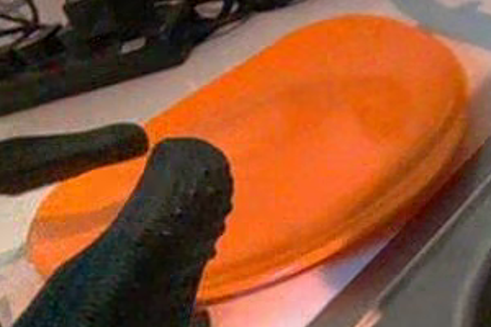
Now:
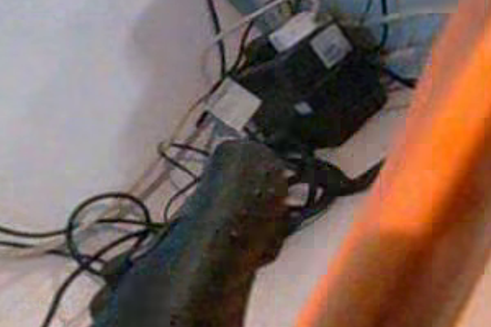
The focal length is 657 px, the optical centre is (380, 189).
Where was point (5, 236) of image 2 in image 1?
out of view
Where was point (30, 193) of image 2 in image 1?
out of view
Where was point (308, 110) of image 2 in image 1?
out of view
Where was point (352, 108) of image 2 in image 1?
out of view
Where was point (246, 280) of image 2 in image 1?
on the gripper
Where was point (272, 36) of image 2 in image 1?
out of view
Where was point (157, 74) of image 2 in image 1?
out of view
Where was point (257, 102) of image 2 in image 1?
out of view
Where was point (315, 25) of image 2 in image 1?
out of view
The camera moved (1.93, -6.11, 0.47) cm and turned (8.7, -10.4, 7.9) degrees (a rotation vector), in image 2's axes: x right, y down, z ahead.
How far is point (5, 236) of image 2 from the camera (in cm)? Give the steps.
Same point in image 1: out of view, so can't triangulate
Estimated depth ≈ 71.4 cm
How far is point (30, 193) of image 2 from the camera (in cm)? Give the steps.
Same point in image 1: out of view, so can't triangulate
Estimated depth ≈ 72.7 cm
